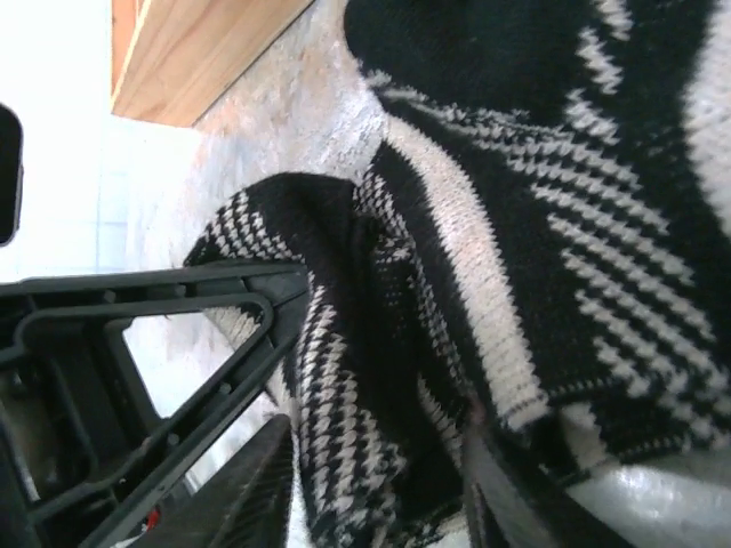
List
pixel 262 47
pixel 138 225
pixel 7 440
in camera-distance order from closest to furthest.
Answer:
pixel 7 440
pixel 262 47
pixel 138 225

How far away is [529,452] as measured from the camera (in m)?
0.077

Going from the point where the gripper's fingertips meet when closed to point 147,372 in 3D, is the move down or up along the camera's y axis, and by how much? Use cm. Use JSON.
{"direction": "down", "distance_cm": 6.4}

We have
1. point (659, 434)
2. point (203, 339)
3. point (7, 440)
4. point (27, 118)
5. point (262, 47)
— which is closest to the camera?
point (659, 434)

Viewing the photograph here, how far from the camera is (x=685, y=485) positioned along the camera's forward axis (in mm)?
68

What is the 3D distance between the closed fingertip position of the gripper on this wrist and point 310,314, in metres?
0.030

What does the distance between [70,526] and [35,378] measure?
3.2cm

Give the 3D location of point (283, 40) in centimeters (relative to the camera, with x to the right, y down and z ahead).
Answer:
(-3.6, -9.9, 18.7)

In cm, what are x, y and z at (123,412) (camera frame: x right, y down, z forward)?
(-6.4, 3.6, 11.5)

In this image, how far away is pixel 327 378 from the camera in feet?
0.282

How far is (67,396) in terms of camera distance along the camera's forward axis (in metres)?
0.098

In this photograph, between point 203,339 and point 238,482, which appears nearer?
point 238,482

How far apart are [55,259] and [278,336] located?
0.619 metres

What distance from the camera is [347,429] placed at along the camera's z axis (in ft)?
0.269

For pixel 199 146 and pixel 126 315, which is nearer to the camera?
pixel 126 315

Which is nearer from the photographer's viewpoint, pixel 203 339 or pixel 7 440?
pixel 7 440

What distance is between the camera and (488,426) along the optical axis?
0.081 meters

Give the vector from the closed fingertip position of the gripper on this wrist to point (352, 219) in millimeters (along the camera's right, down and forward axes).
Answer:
(-6, -48, 13)

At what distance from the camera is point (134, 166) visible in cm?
52.8

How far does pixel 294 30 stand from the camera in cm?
18.0

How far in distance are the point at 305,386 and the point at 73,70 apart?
689 millimetres

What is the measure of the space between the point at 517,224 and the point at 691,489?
4.8 cm

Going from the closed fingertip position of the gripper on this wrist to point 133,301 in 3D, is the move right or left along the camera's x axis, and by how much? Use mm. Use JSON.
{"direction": "left", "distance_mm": 56}

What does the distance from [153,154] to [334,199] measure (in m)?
0.393

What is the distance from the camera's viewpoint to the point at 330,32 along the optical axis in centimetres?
15.6

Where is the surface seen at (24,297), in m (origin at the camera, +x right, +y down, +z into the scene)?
(-0.073, 0.005, 0.094)

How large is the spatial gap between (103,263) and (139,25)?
0.518 m
